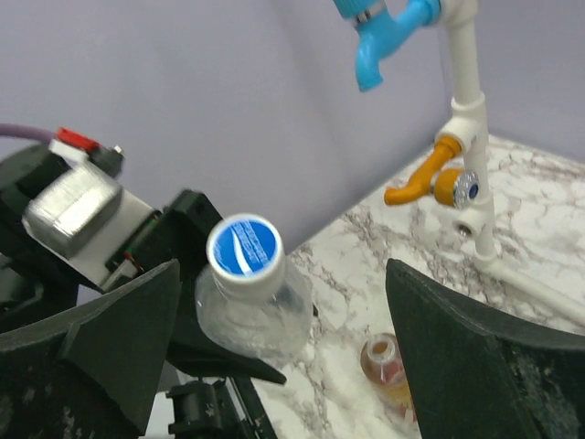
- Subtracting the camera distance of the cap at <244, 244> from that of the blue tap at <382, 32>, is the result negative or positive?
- Positive.
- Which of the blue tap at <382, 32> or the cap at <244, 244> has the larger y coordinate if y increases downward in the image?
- The cap.
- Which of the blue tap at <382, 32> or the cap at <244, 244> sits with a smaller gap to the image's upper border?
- The blue tap.
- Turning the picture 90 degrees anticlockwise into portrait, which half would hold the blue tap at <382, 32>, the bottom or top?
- Top.
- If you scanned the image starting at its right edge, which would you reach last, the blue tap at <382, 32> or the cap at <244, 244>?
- The cap.
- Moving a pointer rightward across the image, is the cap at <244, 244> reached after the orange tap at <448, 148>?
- No.
